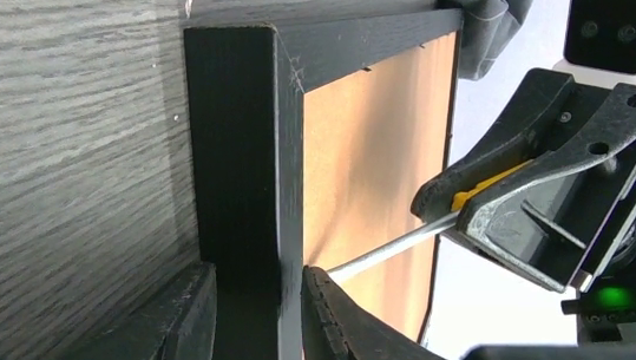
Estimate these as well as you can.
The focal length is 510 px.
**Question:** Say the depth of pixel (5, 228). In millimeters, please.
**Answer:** It's 82 mm away.

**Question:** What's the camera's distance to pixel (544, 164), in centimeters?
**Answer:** 22.6 cm from the camera.

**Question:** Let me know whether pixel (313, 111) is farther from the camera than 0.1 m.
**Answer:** Yes.

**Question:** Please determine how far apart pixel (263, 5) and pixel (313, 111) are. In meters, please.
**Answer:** Somewhere around 0.039 m.

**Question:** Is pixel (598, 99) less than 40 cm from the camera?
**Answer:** Yes.

